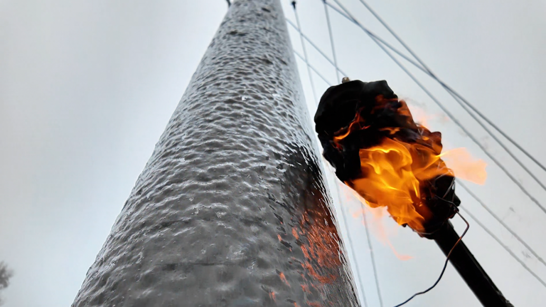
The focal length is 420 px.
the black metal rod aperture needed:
0.03 meters
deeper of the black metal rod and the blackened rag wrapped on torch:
the black metal rod
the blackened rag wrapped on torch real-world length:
0.20 meters
